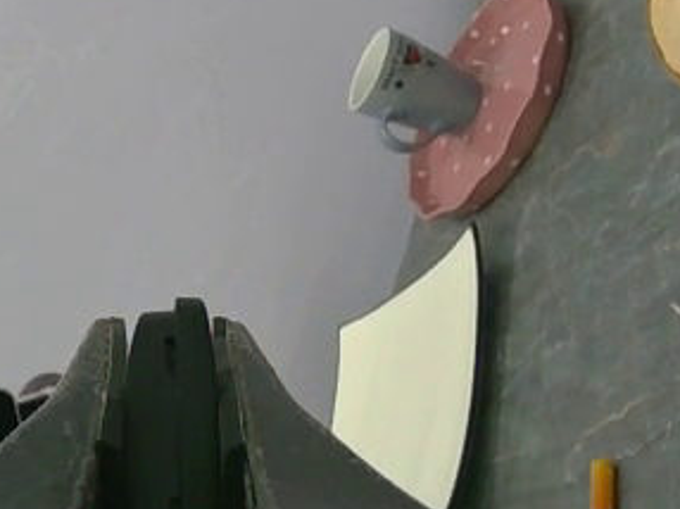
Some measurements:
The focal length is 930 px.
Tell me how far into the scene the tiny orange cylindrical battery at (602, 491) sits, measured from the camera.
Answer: 45.7 centimeters
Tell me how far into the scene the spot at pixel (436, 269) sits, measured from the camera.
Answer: 68.9 centimeters
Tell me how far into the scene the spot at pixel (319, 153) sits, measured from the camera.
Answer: 86.2 centimeters
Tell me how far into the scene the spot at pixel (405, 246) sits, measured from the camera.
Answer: 87.7 centimeters
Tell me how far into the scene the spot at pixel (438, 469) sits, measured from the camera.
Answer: 58.6 centimeters
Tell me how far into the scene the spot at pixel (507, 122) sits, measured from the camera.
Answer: 68.8 centimeters
